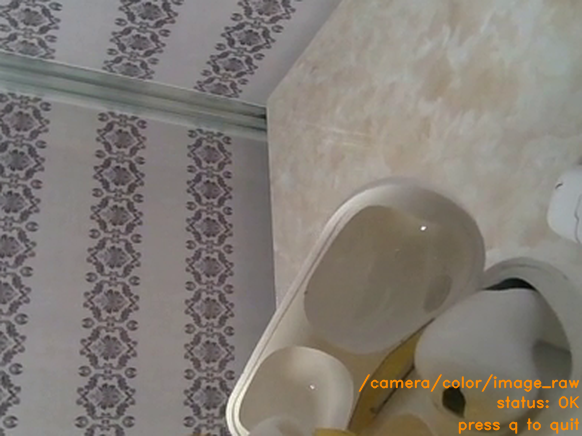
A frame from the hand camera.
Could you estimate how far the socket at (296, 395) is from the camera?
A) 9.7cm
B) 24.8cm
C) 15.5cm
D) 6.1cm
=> A
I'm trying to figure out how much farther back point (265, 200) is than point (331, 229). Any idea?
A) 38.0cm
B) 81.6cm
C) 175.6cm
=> B
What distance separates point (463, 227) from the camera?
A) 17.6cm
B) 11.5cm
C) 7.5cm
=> C
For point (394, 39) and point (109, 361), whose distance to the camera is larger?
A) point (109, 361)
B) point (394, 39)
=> A
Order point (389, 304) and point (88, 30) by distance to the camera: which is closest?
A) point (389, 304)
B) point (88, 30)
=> A
